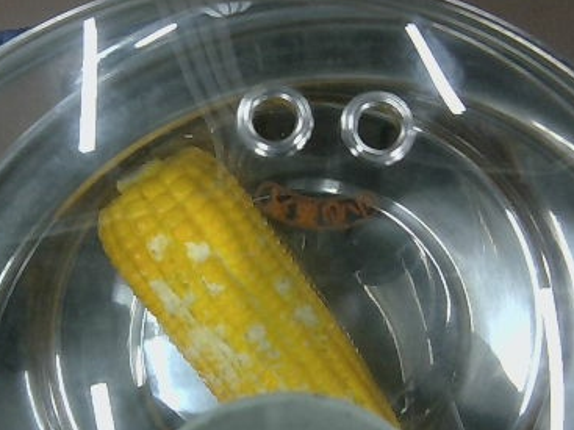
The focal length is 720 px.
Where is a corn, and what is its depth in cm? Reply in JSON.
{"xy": [186, 236], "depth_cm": 21.8}
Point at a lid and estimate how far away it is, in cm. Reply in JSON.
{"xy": [13, 365], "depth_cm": 24.8}
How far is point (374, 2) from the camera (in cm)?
20.2
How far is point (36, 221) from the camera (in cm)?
22.3
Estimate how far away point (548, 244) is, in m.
0.238
